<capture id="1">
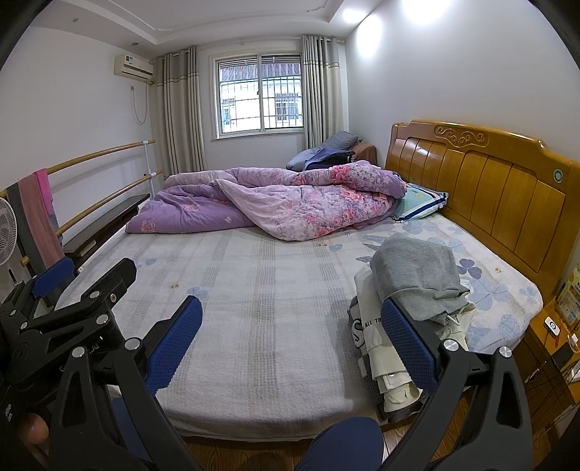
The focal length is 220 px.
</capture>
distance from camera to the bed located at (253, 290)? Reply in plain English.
Close to 0.734 metres.

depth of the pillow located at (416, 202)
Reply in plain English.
The depth is 1.173 metres.

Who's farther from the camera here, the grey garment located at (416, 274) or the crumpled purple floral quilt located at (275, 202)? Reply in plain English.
The crumpled purple floral quilt is the farther one.

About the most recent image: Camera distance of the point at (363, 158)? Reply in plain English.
It's roughly 2.464 metres from the lens.

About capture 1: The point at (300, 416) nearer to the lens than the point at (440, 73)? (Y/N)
Y.

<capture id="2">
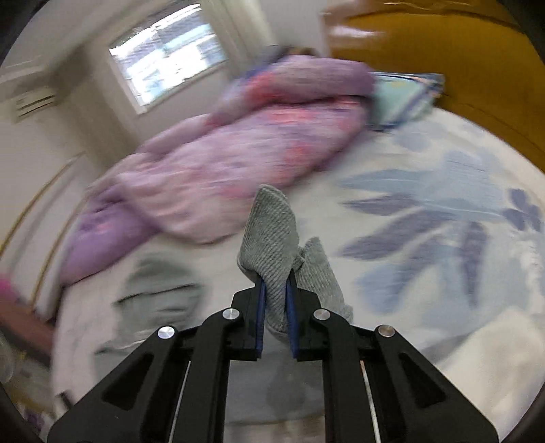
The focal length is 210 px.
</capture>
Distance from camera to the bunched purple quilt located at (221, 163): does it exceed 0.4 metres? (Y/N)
Y.

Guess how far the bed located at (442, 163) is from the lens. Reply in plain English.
Somewhere near 0.421 metres.

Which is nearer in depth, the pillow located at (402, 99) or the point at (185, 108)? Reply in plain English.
It looks like the pillow located at (402, 99) is nearer.

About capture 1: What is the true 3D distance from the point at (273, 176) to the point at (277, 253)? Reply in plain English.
Looks like 0.736 metres.

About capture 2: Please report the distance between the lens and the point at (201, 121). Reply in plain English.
The point at (201, 121) sits about 0.848 metres away.

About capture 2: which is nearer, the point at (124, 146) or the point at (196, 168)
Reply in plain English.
The point at (196, 168) is in front.

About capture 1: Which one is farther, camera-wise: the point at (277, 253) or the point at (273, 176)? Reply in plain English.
It's the point at (273, 176).

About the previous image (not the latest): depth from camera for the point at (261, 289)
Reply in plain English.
The depth is 0.737 metres.

